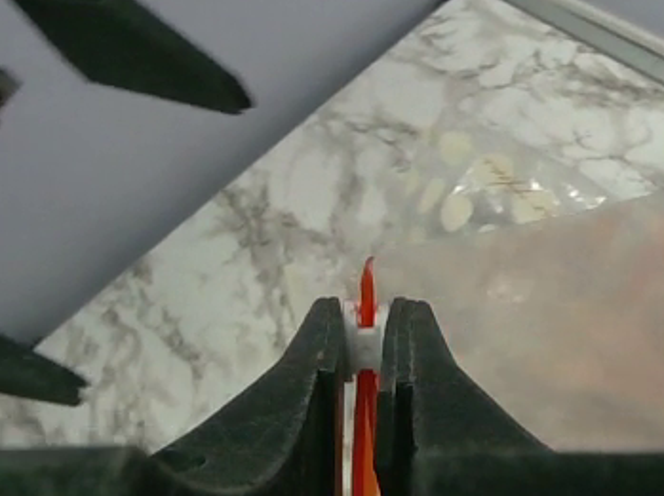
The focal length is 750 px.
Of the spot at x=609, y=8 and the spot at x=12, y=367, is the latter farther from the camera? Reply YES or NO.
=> NO.
